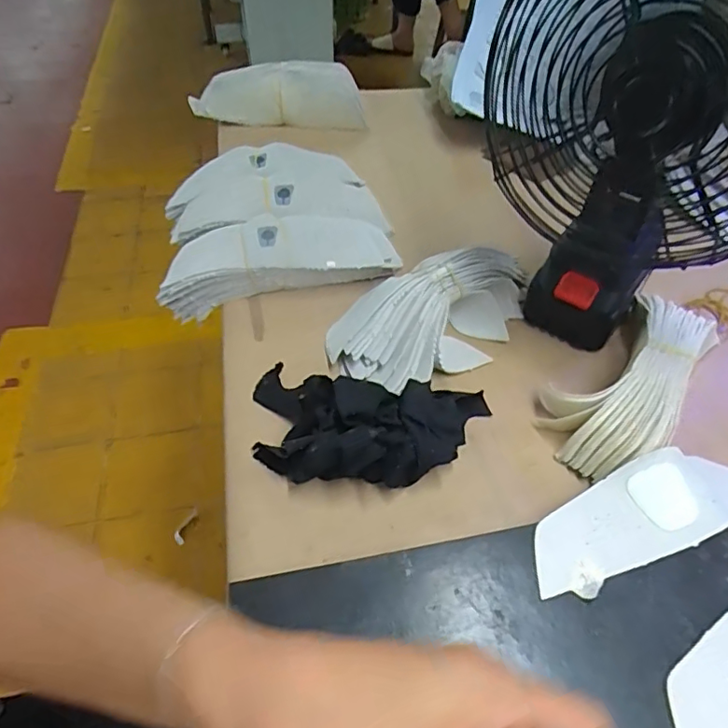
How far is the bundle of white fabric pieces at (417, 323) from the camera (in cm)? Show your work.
Endpoints: (353, 378), (485, 247)
Physical size ≈ 15.6 cm
Apparent size = sqrt((485 - 353)^2 + (378 - 247)^2) = 186 px
Focal length ≈ 560 px
Depth = focal length * physical size / apparent size = 560 * 15.6 / 186 = 47.0 cm
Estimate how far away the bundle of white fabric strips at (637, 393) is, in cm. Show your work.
Endpoints: (561, 463), (710, 317)
Physical size ≈ 15.9 cm
Apparent size = sqrt((710 - 561)^2 + (463 - 317)^2) = 209 px
Depth = focal length * physical size / apparent size = 560 * 15.9 / 209 = 42.6 cm
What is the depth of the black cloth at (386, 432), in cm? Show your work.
Endpoints: (256, 383), (489, 416)
Physical size ≈ 16.5 cm
Apparent size = sqrt((489 - 256)^2 + (416 - 383)^2) = 235 px
Depth = focal length * physical size / apparent size = 560 * 16.5 / 235 = 39.3 cm
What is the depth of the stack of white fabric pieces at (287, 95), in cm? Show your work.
Endpoints: (187, 98), (362, 106)
Physical size ≈ 22.3 cm
Apparent size = sqrt((362 - 187)^2 + (106 - 98)^2) = 175 px
Depth = focal length * physical size / apparent size = 560 * 22.3 / 175 = 71.4 cm
